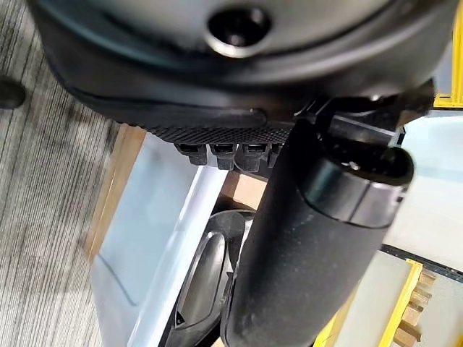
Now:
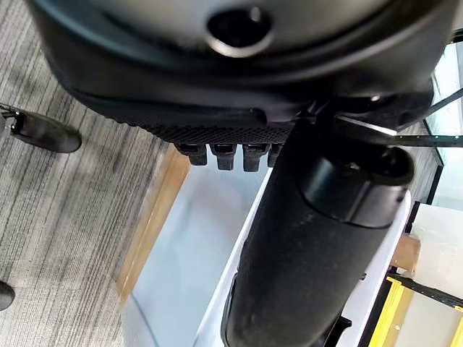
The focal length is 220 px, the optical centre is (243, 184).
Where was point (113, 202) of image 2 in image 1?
[69, 164]
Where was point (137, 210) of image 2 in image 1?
[99, 173]
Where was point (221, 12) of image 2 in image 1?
on the gripper
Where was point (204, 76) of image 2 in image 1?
on the gripper
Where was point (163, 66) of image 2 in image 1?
on the gripper
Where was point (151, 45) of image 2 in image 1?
on the gripper
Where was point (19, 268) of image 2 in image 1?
out of view
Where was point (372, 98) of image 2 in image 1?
on the gripper
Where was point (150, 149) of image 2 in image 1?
hidden
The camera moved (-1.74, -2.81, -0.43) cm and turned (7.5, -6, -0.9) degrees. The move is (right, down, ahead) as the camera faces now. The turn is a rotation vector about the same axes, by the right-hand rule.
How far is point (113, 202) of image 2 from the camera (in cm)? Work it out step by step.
Same point in image 1: (69, 164)
Lens distortion: small
Corrected for the turn = (69, 164) rotated by (-7.5, 6, 0.9) degrees = (104, 191)
Parallax in y = 191 − 202 = -11 px
Pixels from centre = 191 − 184 = 7 px
Depth = (focal length × move down − pixels from centre × move ahead) / parallax = (220 × (-2.81) − 7 × (-0.43)) / (-11) = (-618.2 − (-3.01)) / (-11) = -615.19 / (-11) = 55.9 cm
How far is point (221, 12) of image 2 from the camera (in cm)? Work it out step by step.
Same point in image 1: it moves with the camera, so can't triangulate
Depth ≈ 4.0 cm
